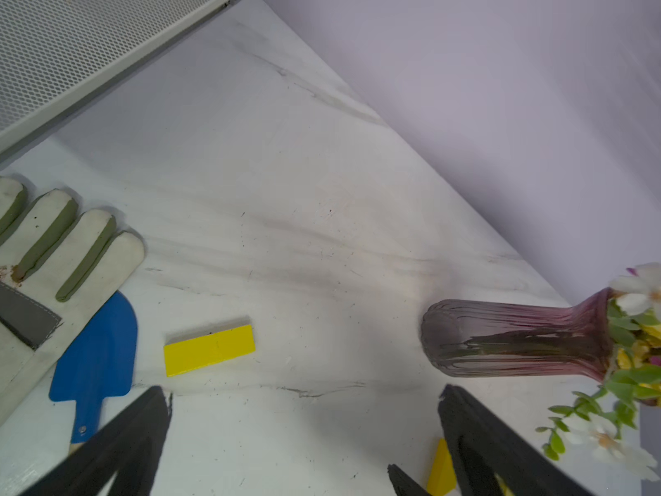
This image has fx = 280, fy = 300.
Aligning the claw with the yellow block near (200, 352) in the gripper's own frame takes 11.5 centimeters left and 14.2 centimeters down.
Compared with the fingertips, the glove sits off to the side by 26.5 centimeters left.
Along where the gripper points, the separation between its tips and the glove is 15.8 centimeters.
